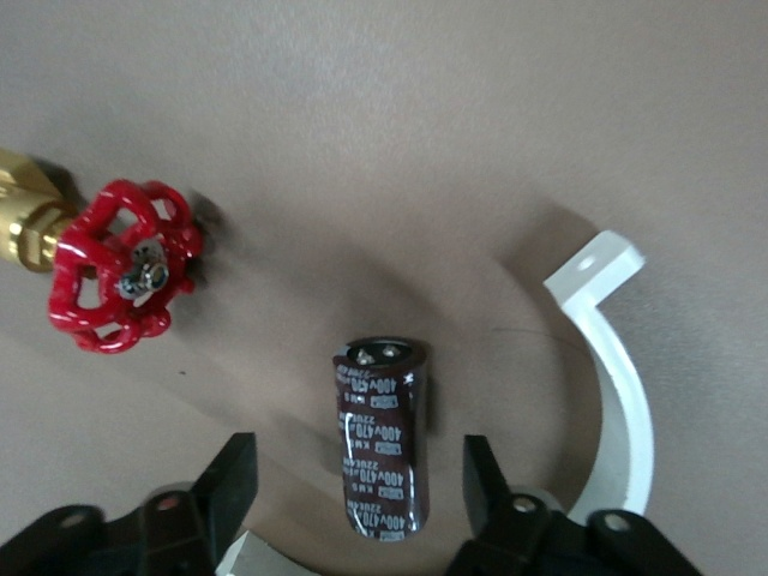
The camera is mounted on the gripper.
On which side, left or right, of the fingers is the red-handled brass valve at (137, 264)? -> Left.
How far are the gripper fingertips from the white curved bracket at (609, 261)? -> About 11 cm.
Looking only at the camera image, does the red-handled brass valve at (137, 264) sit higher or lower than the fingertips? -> Higher.
